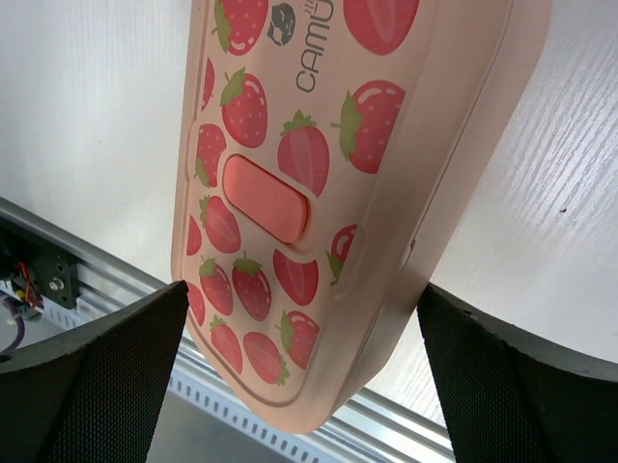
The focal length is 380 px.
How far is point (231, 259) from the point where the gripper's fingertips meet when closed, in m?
0.029

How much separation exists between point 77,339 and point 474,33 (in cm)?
11.5

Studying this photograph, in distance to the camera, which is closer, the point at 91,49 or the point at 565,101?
the point at 565,101

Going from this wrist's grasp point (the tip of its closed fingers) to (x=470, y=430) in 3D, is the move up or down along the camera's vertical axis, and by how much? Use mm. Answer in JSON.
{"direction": "down", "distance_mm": 32}

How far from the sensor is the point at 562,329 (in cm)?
21.5

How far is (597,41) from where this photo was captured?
0.157 meters

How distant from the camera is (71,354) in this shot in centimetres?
7.6

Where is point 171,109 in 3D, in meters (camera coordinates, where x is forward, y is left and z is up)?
(0.250, 0.091, 0.083)

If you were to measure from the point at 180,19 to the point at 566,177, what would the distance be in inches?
8.95

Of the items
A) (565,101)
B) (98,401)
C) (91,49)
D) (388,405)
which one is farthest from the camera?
(388,405)

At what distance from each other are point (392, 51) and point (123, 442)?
122mm

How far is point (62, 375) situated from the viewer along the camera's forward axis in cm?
7.2

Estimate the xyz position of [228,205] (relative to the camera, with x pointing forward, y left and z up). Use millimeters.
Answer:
(146, 31, 11)

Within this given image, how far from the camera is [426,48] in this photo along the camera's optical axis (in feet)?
0.299

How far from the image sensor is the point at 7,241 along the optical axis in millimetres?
379

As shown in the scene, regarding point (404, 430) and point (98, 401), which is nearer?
point (98, 401)

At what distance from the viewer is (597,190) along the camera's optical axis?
17.9 cm

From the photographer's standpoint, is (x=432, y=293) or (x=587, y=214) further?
(x=587, y=214)

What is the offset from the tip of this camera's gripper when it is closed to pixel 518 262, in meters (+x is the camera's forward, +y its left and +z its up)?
(0.060, -0.120, 0.005)

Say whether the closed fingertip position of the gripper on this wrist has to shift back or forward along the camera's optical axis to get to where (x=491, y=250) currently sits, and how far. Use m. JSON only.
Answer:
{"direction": "forward", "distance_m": 0.062}

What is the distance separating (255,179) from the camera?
0.133 meters

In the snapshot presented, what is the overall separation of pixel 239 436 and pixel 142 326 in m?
0.340

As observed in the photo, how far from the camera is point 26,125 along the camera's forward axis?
0.311 meters

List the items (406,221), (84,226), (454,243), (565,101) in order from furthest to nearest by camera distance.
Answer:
(84,226) > (454,243) > (565,101) > (406,221)

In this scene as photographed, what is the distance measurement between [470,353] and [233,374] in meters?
0.104

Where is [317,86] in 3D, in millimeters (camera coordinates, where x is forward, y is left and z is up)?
(111, -2, 44)

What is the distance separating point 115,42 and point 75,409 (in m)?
0.245
